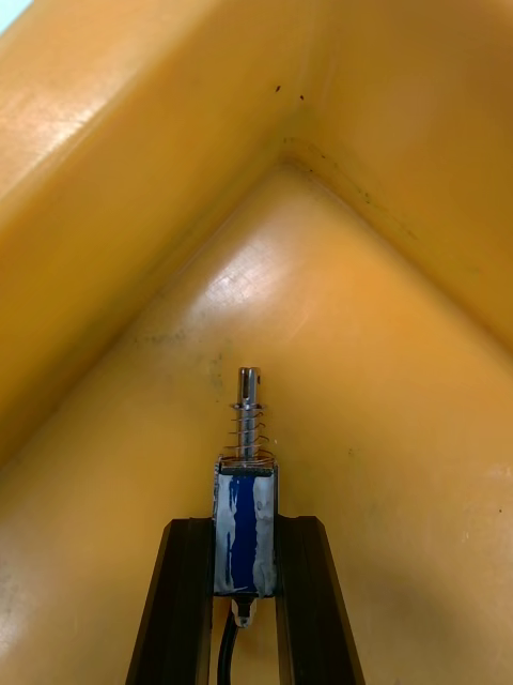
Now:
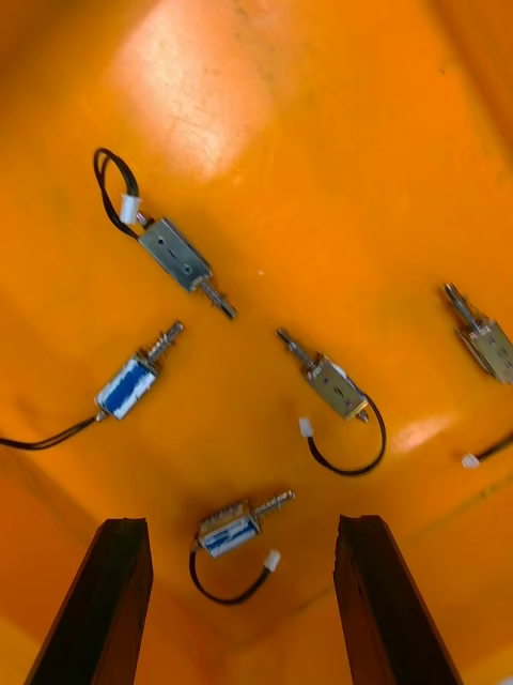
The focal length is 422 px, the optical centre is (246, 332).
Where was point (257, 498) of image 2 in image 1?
out of view
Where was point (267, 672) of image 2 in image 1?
out of view
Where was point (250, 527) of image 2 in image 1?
out of view
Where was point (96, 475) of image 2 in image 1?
out of view
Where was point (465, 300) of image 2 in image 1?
out of view
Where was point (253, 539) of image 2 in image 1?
out of view
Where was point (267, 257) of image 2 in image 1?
out of view
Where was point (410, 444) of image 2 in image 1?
out of view
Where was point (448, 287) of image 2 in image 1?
out of view
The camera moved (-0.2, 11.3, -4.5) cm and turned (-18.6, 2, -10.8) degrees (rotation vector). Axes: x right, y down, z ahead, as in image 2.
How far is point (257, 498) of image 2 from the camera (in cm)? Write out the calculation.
In image 1: out of view, so can't triangulate
Depth ≈ 22.4 cm
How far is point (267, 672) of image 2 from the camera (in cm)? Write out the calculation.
In image 1: out of view, so can't triangulate
Depth ≈ 23.1 cm
